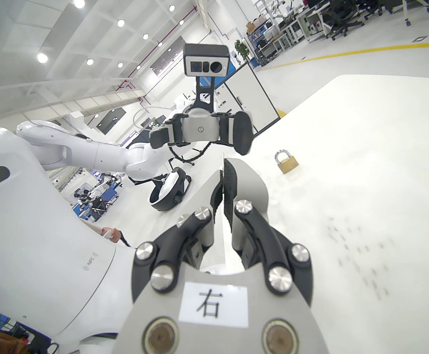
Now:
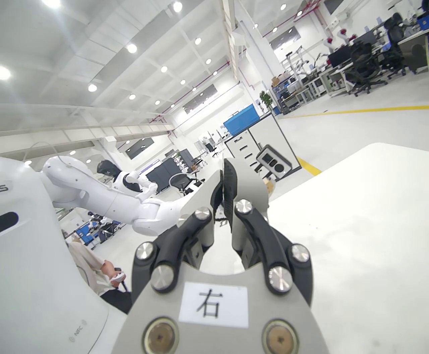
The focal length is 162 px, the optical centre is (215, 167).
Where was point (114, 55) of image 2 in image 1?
[60, 15]
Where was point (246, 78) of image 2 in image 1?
[217, 26]
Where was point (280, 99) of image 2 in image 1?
[257, 49]
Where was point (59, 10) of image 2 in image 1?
out of view
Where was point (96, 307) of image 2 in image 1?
[103, 244]
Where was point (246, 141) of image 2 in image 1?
[224, 97]
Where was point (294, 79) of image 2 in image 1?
[270, 23]
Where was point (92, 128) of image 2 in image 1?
[53, 106]
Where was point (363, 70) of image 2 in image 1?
[340, 10]
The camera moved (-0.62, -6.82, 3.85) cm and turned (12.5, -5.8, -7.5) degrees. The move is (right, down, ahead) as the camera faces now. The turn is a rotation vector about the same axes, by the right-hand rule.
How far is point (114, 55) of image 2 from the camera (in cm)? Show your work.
Match in image 1: (60, 15)
Lens distortion: too large to triangulate
Depth by eye ≈ 316.5 cm
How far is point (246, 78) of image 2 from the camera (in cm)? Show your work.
Match in image 1: (217, 26)
Lens distortion: too large to triangulate
Depth by eye ≈ 591.2 cm
